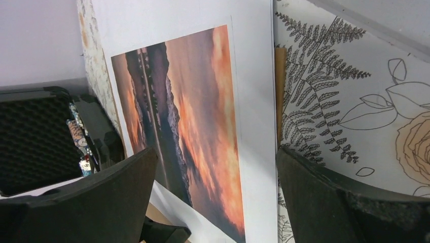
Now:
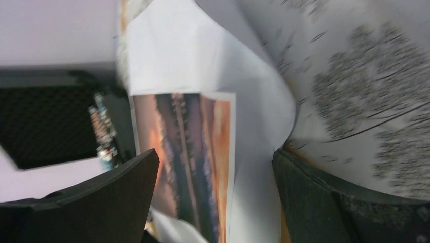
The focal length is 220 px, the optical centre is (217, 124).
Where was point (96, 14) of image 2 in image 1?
[62, 35]
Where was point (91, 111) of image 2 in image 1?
[68, 122]
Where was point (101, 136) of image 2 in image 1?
[77, 140]
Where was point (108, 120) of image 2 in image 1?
[81, 123]
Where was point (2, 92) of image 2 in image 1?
out of view
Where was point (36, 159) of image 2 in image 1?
[21, 182]
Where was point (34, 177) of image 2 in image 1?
hidden
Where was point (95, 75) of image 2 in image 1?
[69, 92]
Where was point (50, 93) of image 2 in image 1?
[29, 107]
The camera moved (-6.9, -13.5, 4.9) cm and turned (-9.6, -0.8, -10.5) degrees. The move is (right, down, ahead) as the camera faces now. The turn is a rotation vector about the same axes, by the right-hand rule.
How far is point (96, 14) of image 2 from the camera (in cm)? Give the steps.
In image 1: (62, 35)
Lens distortion: small
With the camera's turn undone = (62, 35) rotated by (9.6, 0.8, 10.5) degrees = (75, -40)
Shift in y = -40 - 14 = -54 px
Pixels from centre = -40 - 124 = -164 px
Depth = (focal length * move down - pixels from centre * move ahead) / shift = (220 * (-13.5) - (-164) * 4.9) / (-54) = (-2970 - (-803.6)) / (-54) = -2166.4 / (-54) = 40.1 cm
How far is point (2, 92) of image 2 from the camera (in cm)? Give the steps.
In image 1: out of view, so can't triangulate
Depth ≈ 38.8 cm
